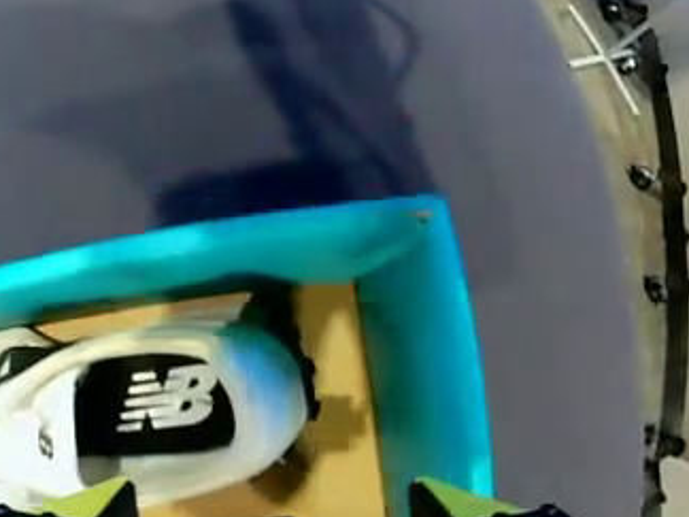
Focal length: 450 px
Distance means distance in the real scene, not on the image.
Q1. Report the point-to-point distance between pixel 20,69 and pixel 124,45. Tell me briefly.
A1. Going straight from pixel 20,69 to pixel 124,45 covers 91 mm.

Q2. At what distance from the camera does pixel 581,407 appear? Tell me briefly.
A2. The distance from the camera to pixel 581,407 is 295 mm.

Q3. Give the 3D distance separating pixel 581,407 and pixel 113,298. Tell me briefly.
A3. The straight-line distance between pixel 581,407 and pixel 113,298 is 323 mm.

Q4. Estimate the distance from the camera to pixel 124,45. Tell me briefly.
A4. Judging by eye, pixel 124,45 is 282 mm from the camera.

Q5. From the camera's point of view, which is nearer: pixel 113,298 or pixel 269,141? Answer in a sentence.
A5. Looking at pixel 113,298 and pixel 269,141, what sits nearer the lens is pixel 113,298.

